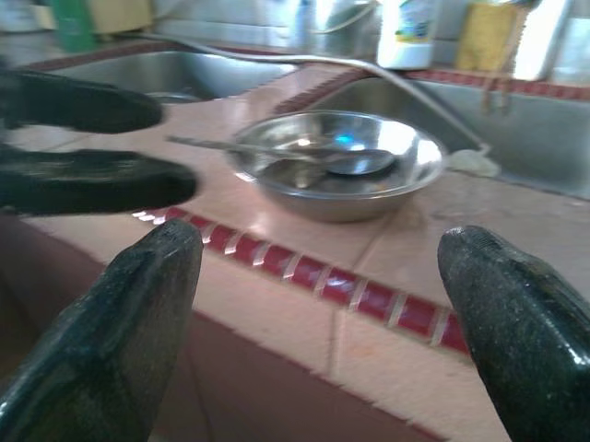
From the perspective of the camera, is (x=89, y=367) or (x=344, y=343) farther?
(x=344, y=343)

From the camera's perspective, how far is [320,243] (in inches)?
8.55

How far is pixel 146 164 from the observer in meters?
0.14

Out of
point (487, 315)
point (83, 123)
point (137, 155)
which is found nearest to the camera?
point (487, 315)

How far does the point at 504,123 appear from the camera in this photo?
55.5 centimetres

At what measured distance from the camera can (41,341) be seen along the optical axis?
0.06 m

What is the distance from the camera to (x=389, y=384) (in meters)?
0.19

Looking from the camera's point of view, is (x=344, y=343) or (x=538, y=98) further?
(x=538, y=98)

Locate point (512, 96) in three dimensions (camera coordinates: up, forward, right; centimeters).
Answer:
(17.2, 53.7, 31.2)

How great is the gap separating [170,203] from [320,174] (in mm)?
159

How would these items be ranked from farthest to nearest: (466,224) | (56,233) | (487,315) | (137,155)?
(56,233)
(466,224)
(137,155)
(487,315)

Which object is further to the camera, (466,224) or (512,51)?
(512,51)

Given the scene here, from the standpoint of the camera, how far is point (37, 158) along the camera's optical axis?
0.415ft

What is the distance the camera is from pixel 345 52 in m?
0.60

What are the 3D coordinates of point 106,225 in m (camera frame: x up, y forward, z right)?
(-0.008, 0.273, -0.141)

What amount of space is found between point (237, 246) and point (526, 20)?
540 mm

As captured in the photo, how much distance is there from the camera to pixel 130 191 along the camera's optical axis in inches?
5.07

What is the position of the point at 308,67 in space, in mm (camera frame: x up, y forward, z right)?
(239, 601, 18)

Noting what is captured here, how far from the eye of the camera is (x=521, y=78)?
53.9cm

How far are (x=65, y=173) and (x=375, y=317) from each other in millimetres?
143

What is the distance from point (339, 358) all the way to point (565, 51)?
0.55 meters

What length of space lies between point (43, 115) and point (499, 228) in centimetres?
25.5

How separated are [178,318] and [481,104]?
0.60 meters
